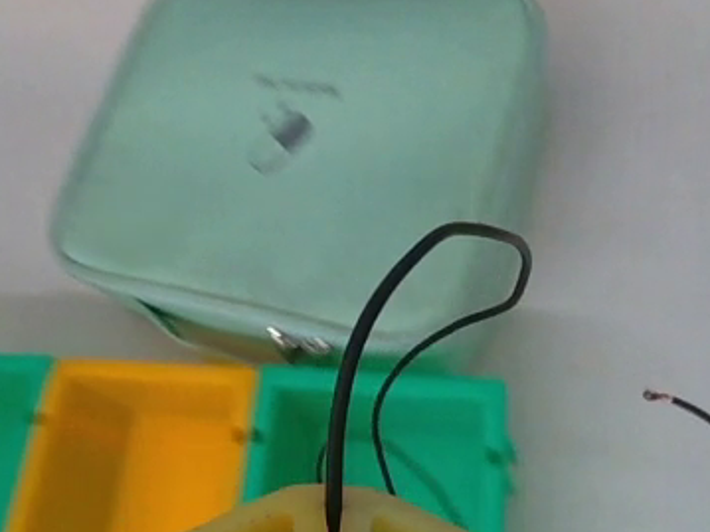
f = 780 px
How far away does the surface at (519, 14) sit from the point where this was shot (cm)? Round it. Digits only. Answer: 42
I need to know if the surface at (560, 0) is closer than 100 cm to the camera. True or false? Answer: true
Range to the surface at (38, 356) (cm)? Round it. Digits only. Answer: 42
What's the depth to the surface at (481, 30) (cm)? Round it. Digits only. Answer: 42
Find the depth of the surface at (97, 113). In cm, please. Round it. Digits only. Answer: 47
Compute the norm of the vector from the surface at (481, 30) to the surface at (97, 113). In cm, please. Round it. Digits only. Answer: 23
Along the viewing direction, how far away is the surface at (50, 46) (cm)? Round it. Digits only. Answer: 64
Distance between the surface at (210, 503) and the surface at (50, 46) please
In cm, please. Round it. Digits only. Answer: 41
